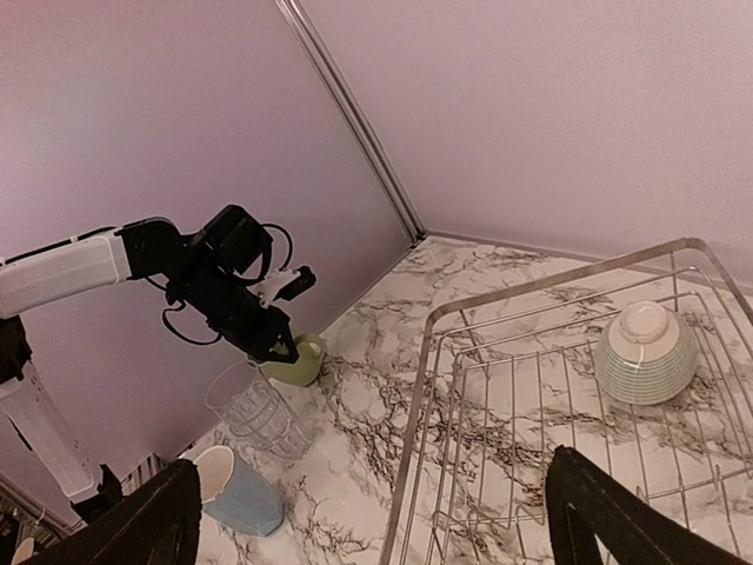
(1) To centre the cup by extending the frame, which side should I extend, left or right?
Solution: left
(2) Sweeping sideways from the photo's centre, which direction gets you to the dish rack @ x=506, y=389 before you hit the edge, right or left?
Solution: right
